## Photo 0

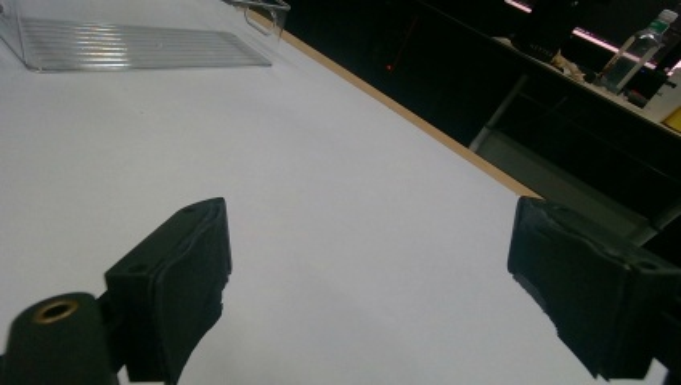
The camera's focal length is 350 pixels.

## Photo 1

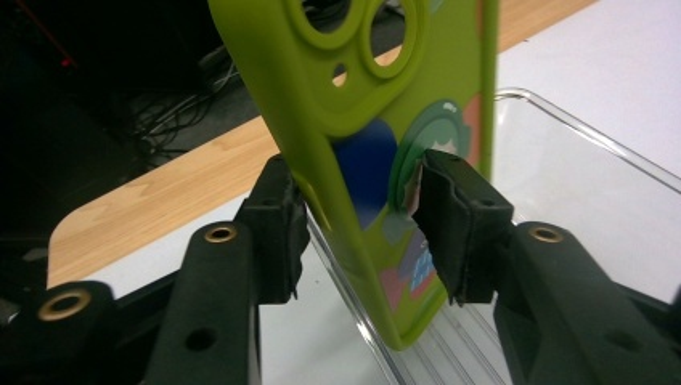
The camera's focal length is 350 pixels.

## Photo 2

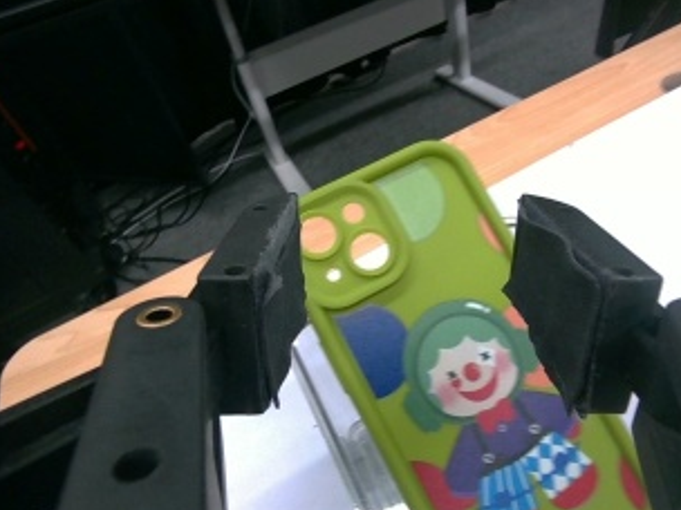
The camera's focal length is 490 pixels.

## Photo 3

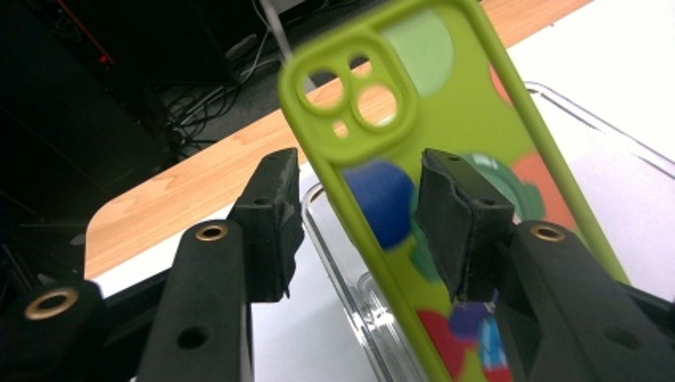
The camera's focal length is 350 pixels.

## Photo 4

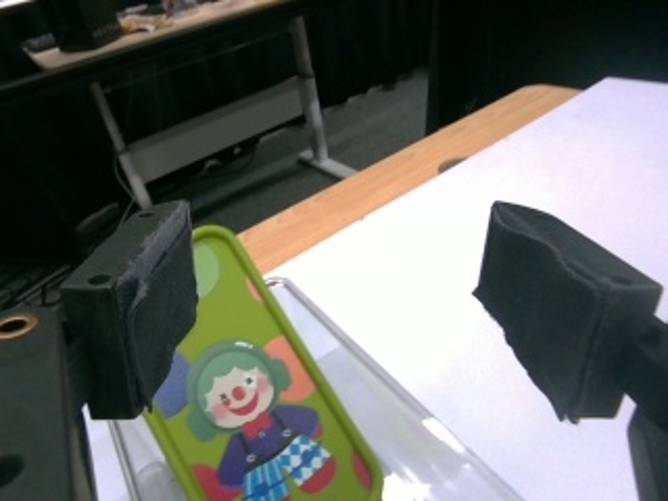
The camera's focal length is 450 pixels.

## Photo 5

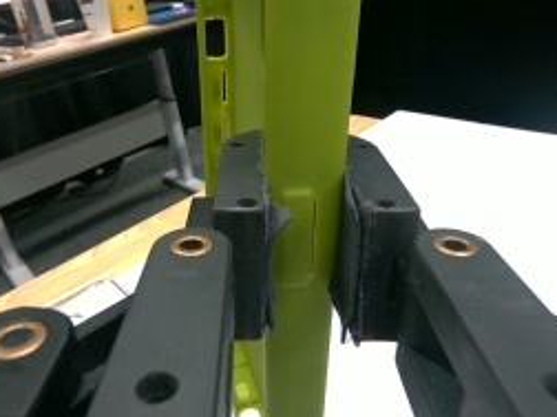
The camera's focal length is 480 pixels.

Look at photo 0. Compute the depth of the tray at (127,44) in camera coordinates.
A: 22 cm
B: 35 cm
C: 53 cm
B
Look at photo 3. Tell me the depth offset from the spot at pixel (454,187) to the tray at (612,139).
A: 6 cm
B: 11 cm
B
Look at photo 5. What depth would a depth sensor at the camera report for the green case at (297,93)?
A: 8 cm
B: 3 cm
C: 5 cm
A
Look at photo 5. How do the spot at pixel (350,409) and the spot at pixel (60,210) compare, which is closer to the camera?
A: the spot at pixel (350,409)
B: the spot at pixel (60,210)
A
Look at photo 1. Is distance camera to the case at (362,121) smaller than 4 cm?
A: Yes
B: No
B
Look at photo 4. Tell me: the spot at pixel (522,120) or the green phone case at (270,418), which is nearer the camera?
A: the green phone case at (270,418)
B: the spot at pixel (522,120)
A
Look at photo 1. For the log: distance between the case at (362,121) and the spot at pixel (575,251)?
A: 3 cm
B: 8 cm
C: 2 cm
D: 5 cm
D
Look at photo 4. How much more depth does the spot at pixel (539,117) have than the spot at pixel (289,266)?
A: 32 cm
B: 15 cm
B
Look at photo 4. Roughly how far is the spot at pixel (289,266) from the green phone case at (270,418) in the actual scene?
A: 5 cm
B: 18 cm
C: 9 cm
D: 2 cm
B
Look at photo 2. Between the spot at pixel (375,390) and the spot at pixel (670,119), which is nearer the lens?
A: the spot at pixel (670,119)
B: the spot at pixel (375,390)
B
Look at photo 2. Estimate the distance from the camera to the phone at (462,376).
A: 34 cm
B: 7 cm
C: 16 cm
C
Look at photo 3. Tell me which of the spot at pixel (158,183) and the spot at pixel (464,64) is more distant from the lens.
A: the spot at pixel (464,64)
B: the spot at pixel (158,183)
B
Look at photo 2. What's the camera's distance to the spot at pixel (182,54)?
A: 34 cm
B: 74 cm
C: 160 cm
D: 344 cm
C
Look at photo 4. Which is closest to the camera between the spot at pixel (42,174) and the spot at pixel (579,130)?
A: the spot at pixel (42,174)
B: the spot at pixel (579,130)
B
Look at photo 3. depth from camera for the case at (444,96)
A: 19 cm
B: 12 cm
B
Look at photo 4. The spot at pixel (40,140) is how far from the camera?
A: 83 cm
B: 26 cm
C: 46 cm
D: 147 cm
D
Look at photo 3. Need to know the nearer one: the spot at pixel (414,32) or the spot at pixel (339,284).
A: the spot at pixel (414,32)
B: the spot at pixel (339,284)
A
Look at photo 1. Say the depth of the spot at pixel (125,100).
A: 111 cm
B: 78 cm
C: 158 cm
C
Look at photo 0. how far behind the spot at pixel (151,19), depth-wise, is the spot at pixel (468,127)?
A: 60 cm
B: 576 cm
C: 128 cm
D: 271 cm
C
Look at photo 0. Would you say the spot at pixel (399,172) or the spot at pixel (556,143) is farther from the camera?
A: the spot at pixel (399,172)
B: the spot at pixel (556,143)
B
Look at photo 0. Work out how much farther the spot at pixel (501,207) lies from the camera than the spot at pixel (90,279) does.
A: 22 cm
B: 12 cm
A
